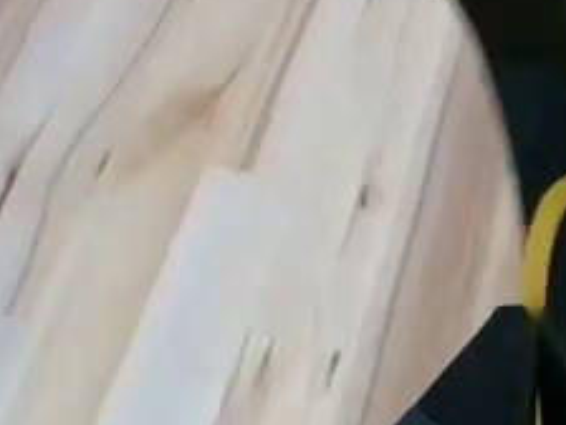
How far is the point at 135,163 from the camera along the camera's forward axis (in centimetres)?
39.1

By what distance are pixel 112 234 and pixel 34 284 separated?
36 mm

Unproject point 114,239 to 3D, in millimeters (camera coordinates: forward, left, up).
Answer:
(373, 68, -11)

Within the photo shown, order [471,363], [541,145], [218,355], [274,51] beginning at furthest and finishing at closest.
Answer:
[274,51] → [218,355] → [541,145] → [471,363]

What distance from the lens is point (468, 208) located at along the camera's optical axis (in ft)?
1.158

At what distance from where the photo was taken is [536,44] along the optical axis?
0.124 m

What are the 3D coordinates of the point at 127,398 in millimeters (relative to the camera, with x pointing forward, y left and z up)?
(337, 57, -72)

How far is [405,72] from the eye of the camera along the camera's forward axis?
395 mm

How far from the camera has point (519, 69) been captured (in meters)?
0.127

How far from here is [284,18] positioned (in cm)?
42.2

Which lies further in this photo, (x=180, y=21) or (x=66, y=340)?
(x=180, y=21)

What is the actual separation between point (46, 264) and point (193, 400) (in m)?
0.091

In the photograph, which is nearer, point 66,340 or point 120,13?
point 66,340

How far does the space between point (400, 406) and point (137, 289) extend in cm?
12.0

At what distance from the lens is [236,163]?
38.3cm

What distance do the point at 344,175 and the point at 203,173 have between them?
0.207 ft

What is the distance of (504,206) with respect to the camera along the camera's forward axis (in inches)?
13.80

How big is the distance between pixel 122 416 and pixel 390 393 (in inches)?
4.02

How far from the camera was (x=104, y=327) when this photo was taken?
0.353 metres

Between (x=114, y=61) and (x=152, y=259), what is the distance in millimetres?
112

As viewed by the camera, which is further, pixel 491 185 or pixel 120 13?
pixel 120 13

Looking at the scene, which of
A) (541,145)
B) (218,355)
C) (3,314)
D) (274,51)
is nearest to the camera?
(541,145)

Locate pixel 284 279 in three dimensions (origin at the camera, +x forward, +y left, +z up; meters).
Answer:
(0.351, -0.002, -0.028)
